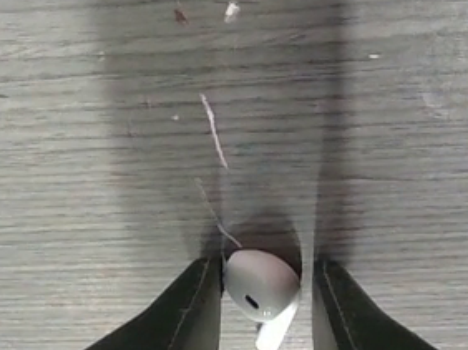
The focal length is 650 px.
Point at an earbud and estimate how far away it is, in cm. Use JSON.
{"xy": [263, 286], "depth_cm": 14.4}
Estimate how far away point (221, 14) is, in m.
0.11
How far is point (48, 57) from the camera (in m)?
0.12
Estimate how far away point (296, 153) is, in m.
0.13
